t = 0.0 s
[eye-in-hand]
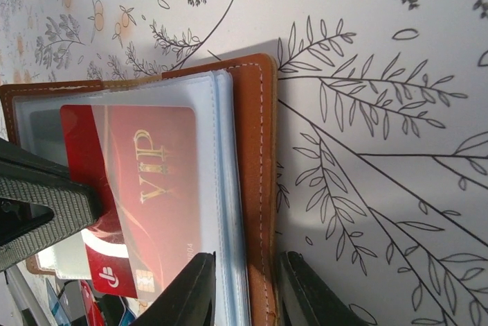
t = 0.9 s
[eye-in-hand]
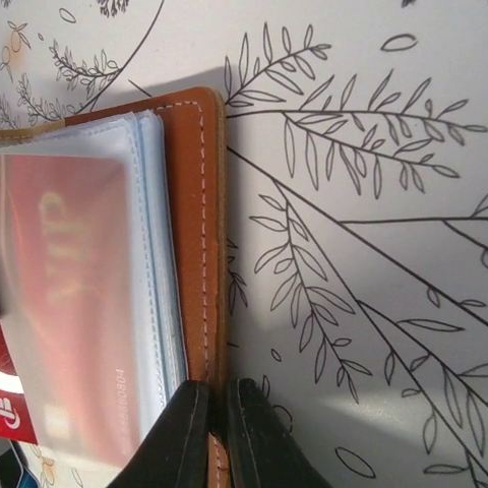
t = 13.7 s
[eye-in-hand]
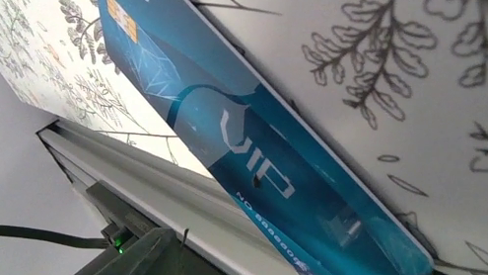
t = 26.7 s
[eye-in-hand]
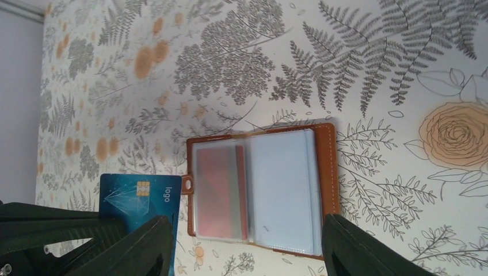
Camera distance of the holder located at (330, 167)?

Approximately 18.4cm.

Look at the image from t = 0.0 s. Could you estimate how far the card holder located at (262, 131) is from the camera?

Approximately 8.9cm.

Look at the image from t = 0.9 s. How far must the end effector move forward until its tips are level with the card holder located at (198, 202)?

Approximately 1.3cm.

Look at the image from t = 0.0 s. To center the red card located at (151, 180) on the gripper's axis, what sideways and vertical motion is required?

Left by 3.7cm, then up by 1.8cm.

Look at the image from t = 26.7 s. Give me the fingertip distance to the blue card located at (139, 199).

Approximately 10.9cm.

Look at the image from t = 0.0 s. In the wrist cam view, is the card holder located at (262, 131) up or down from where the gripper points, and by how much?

Up by 4.2cm.

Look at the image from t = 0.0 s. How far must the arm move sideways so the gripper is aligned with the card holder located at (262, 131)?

Right by 0.3cm.

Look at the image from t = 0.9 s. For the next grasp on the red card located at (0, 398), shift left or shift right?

Left.

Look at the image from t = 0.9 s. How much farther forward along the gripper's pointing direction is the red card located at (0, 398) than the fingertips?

Approximately 2.4cm.

